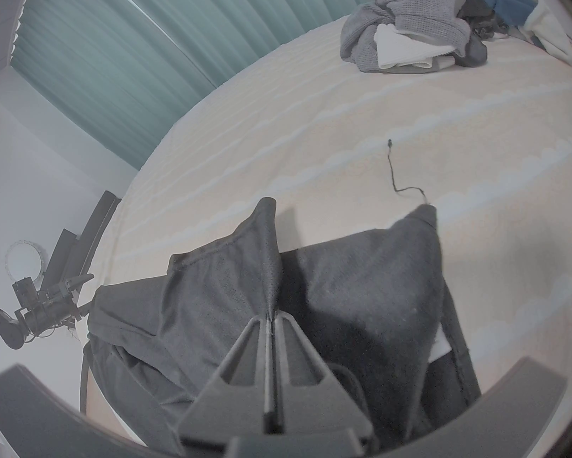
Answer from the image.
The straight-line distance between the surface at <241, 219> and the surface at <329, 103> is 7.1 inches.
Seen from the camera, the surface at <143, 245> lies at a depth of 11.4 inches.
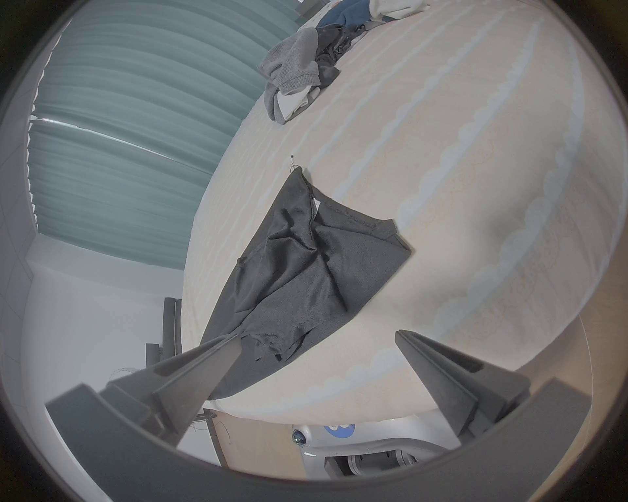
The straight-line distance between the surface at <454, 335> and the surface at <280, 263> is 6.2 inches.
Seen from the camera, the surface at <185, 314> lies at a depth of 28.6 inches.
